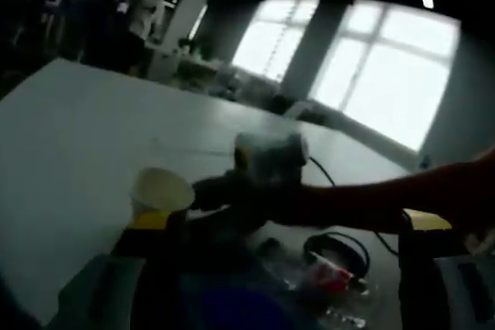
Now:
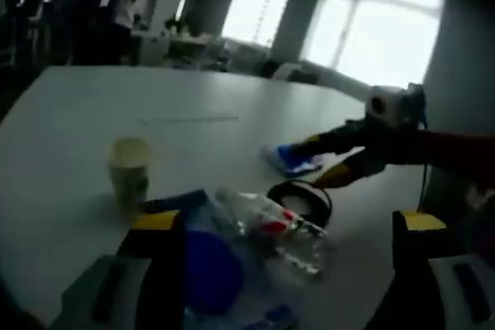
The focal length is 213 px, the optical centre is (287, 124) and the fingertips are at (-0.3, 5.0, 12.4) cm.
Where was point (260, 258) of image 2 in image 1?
[311, 316]
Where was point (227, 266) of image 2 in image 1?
[280, 328]
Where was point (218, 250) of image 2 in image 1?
[269, 309]
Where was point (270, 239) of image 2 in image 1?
[325, 298]
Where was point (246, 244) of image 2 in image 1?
[295, 302]
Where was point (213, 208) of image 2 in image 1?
[255, 263]
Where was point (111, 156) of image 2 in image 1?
[135, 189]
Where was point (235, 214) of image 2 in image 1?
[281, 271]
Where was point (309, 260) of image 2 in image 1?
[354, 313]
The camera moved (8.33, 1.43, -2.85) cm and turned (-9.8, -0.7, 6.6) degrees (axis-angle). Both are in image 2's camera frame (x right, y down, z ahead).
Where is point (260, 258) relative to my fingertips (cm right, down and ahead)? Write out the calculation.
Match in image 1: (311, 316)
Lens distortion: too large to triangulate
Depth ~ 22.2 cm
Right of the camera ~ -3.3 cm
Down from the camera ~ 16.5 cm
Offset = (right, down, depth) - fingertips = (-3.3, 16.5, 22.2) - (-0.3, 5.0, 12.4) = (-3.0, 11.5, 9.8) cm
Between the fingers? no
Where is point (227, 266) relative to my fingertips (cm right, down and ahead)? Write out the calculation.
Match in image 1: (280, 328)
Lens distortion: too large to triangulate
Depth ~ 19.3 cm
Right of the camera ~ -6.8 cm
Down from the camera ~ 16.0 cm
Offset = (right, down, depth) - fingertips = (-6.8, 16.0, 19.3) - (-0.3, 5.0, 12.4) = (-6.5, 11.0, 6.9) cm
Between the fingers? no
